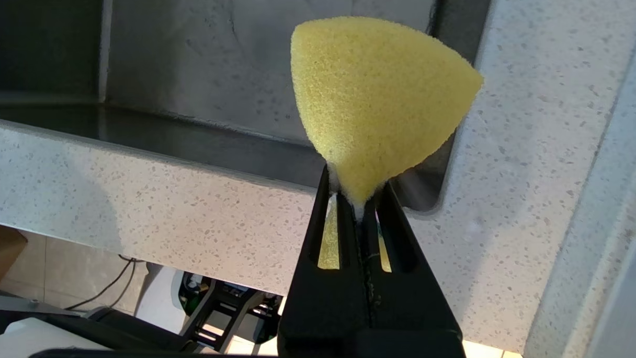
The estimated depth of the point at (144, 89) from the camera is 51.1 centimeters.
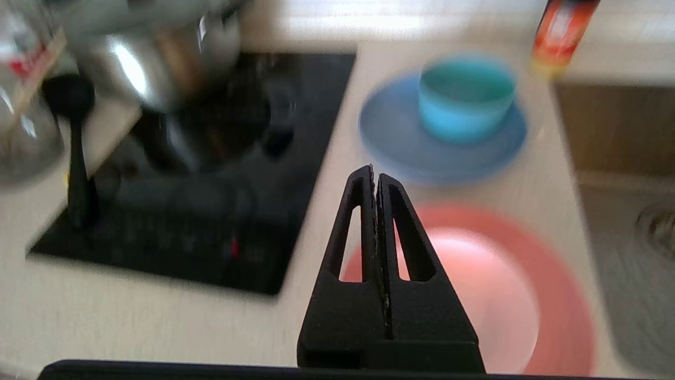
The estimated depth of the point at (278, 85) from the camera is 51.6 centimeters.
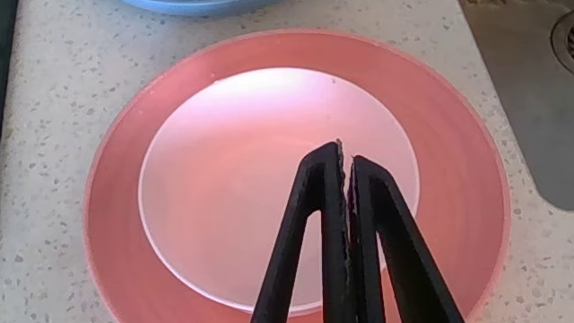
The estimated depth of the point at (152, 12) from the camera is 36.3 centimeters.
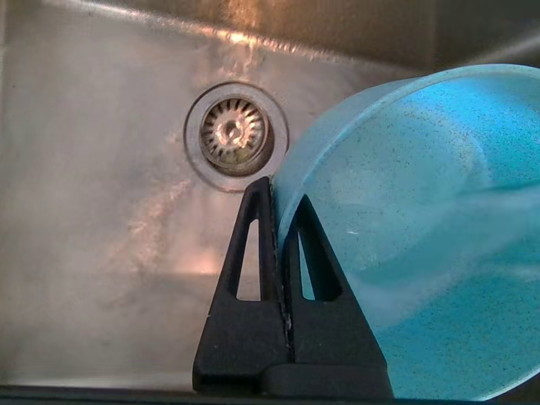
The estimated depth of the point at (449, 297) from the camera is 16.8 centimeters.
